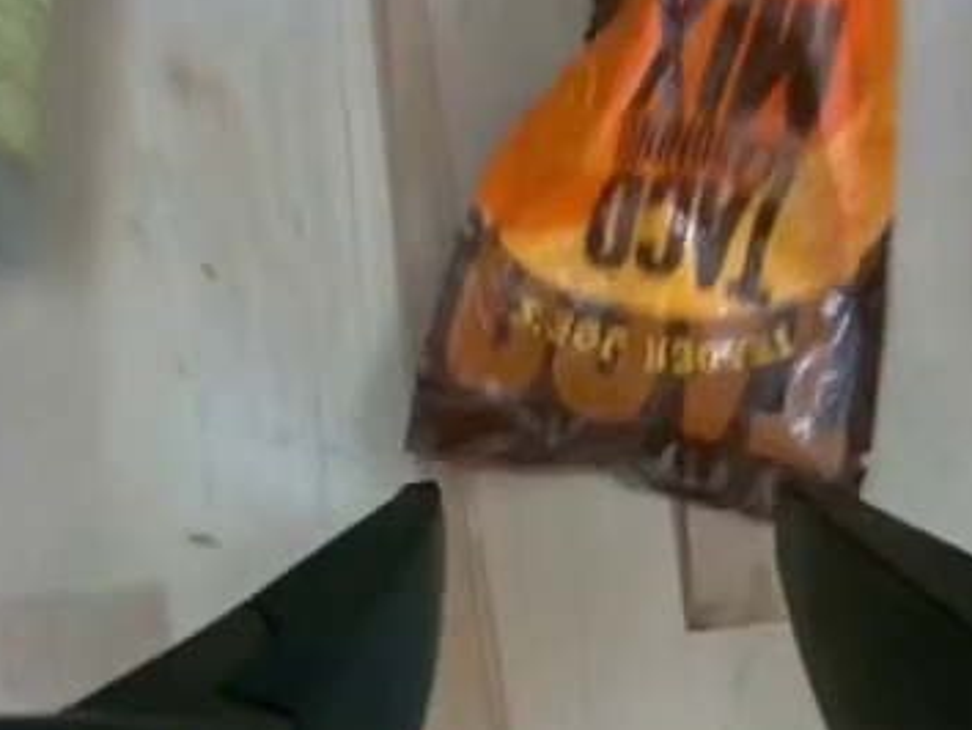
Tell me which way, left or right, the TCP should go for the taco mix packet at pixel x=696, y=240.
Right!

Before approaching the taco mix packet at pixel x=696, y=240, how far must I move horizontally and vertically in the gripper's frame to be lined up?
Right 1.4 cm, then up 2.6 cm

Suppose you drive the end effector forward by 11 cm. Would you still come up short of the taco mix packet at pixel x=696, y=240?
no

